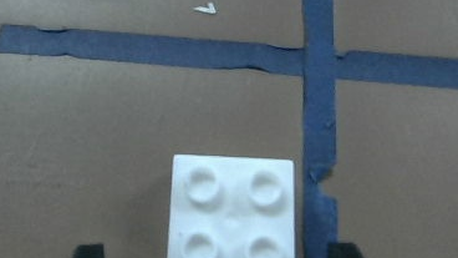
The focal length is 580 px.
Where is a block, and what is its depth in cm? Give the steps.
Position in the image: (232, 205)
Edge pixels: (170, 217), (292, 225)
Size in pixels = √((292 - 170)² + (225 - 217)²) = 122 px
Actual size ≈ 3.0 cm
Distance = focal length × actual size / size in pixels = 580 × 3.0 / 122 = 14.3 cm
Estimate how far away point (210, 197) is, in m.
0.145
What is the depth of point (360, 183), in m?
0.169
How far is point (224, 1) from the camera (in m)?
0.191
